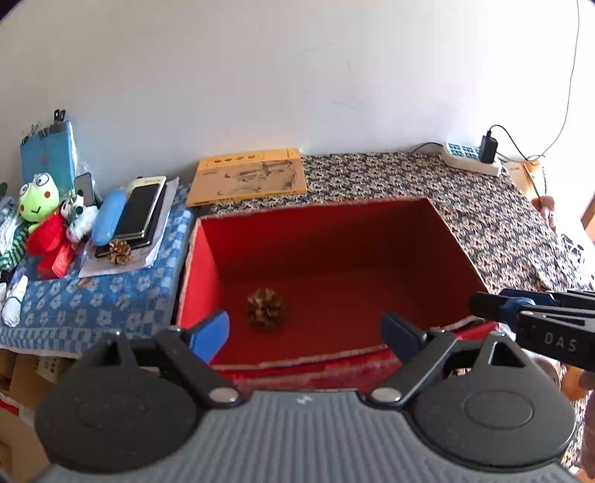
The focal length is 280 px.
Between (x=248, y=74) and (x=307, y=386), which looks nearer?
(x=307, y=386)

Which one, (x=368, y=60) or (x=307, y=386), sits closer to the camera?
(x=307, y=386)

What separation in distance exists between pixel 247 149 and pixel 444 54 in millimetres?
542

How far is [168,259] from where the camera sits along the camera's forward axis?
0.443 m

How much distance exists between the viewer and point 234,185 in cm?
55.0

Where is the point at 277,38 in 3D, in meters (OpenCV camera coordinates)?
(-0.061, -0.431, 0.452)

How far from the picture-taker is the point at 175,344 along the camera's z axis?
83mm

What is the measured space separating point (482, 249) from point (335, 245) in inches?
11.10

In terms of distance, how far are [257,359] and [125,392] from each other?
0.277 m

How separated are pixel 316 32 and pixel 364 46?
10.7 cm

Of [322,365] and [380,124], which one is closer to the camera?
[322,365]

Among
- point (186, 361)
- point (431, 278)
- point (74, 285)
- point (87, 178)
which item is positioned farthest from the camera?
point (87, 178)

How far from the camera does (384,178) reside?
57.8 centimetres

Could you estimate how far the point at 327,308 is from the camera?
35.6 centimetres

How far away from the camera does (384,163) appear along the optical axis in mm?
622

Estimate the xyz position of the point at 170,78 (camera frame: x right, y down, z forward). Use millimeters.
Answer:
(-301, -372, 474)

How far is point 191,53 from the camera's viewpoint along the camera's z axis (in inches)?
17.49

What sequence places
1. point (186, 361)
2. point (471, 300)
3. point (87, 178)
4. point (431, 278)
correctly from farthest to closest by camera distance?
point (87, 178) > point (431, 278) > point (471, 300) > point (186, 361)

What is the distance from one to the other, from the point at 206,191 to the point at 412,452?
574 mm

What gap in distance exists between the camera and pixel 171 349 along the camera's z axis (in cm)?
7.9

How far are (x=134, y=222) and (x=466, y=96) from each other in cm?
84.0

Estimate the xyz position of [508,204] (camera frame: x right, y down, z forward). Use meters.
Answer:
(0.467, -0.100, 0.512)

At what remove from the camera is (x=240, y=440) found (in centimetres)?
4.5
